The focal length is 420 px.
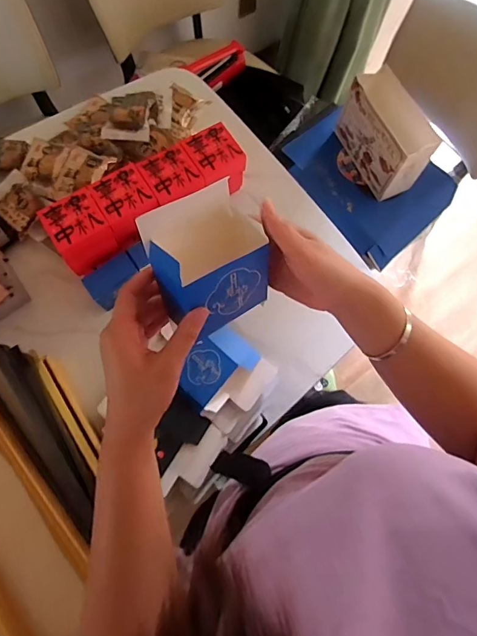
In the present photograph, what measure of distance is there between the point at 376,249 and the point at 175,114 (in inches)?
24.45

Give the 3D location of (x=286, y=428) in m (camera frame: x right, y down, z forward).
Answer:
(0.066, 0.140, 0.618)

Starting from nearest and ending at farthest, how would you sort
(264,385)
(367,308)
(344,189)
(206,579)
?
(206,579) → (367,308) → (264,385) → (344,189)

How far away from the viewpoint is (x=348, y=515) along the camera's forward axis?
30.5cm

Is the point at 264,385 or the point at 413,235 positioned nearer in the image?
the point at 264,385

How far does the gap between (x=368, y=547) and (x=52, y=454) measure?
499 millimetres

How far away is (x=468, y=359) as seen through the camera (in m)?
0.419

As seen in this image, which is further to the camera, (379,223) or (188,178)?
(379,223)

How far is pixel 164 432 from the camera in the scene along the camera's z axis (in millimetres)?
719

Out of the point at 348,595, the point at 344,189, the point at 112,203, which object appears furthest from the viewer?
the point at 344,189

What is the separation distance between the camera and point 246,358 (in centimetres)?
73.7

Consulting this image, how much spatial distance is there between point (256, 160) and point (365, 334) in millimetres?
553

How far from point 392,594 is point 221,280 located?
22.8cm

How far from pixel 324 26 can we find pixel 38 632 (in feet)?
5.330

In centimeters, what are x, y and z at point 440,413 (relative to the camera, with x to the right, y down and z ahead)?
(19.0, 8.3, 42.5)

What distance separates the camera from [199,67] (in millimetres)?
1181

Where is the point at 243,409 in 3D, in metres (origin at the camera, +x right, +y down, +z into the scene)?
(0.008, 0.137, 0.732)

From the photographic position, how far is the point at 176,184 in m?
0.680

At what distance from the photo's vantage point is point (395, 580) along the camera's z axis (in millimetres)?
261

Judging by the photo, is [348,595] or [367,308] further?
[367,308]

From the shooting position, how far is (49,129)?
82.4 cm

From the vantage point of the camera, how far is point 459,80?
0.971m

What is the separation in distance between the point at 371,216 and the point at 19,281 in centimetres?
85.5
